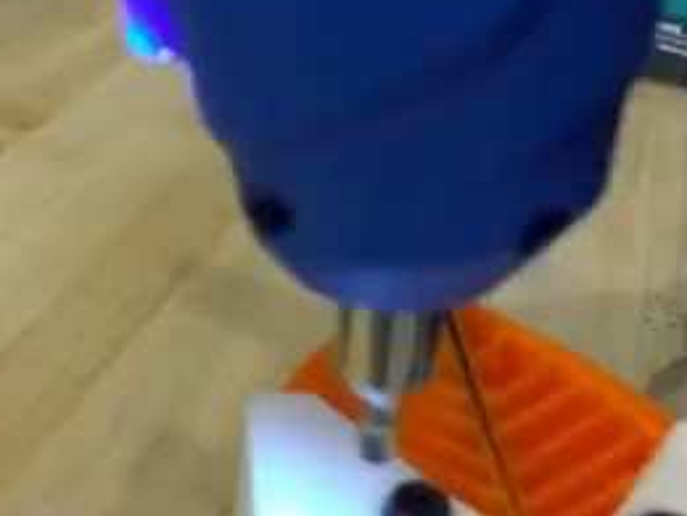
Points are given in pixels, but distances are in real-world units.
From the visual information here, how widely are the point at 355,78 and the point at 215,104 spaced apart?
0.02 metres

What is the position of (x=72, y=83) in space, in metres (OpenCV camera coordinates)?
(-0.174, -0.112, 0.604)

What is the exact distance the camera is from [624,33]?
0.333 feet

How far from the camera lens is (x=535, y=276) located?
0.53 metres

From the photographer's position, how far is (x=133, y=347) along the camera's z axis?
1.365 ft

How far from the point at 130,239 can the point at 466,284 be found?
388 mm

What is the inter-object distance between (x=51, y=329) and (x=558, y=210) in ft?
1.12

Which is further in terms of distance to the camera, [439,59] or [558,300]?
[558,300]

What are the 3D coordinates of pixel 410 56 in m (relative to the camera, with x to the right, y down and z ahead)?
(0.006, -0.019, 0.093)

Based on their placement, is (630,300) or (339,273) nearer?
(339,273)

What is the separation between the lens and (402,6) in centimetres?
9.0

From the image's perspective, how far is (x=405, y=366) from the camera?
0.389 feet

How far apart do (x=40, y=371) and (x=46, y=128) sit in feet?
0.69

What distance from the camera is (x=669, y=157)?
0.69 m

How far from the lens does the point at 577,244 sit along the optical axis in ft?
1.87

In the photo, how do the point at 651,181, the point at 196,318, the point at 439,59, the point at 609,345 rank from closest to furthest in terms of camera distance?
the point at 439,59 < the point at 196,318 < the point at 609,345 < the point at 651,181

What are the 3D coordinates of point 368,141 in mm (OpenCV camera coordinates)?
(2, -12, 98)

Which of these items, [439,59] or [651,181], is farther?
[651,181]

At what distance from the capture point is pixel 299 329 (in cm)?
45.2

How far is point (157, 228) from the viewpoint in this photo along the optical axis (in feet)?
1.62

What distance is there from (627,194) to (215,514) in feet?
1.24

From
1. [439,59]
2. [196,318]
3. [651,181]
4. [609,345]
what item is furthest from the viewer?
[651,181]

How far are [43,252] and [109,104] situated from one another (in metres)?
0.16
